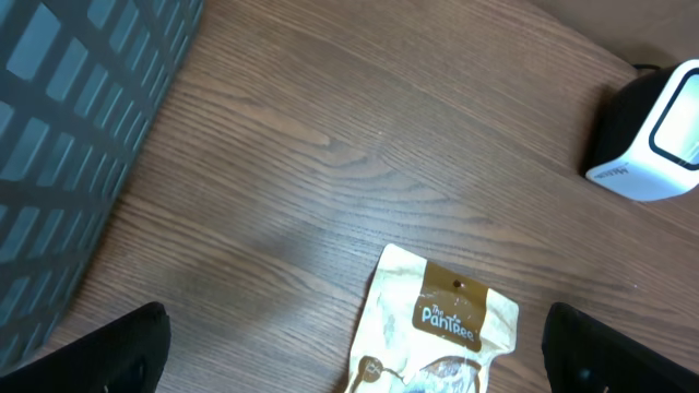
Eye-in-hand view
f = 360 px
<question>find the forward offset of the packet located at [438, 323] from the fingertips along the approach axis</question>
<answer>16.4 centimeters.</answer>
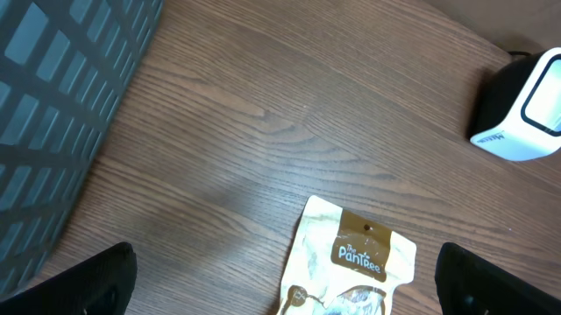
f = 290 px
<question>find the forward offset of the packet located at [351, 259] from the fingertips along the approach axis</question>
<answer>17.4 centimeters.</answer>
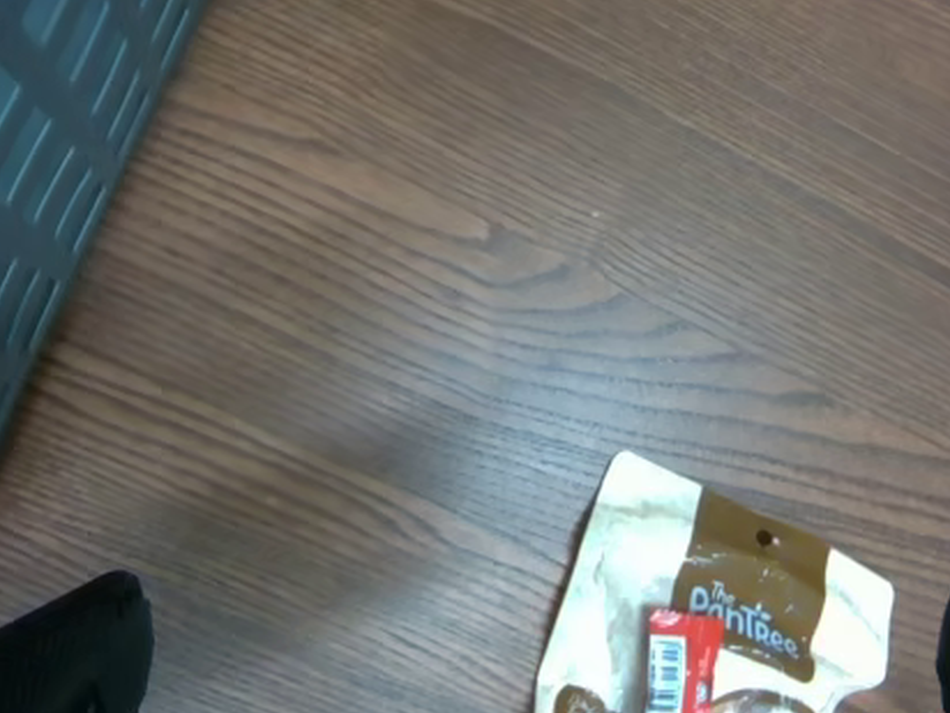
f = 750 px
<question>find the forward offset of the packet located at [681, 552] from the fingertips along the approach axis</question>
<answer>18.2 centimeters.</answer>
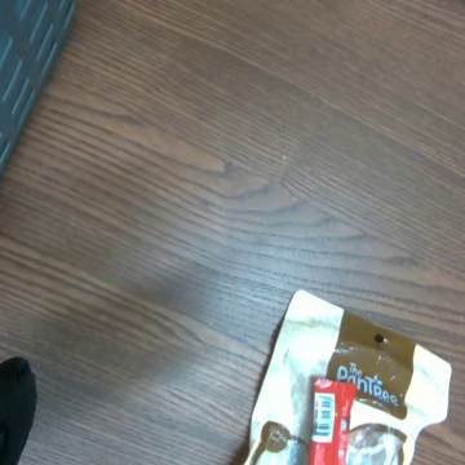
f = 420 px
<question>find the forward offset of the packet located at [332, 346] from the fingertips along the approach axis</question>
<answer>18.2 centimeters.</answer>
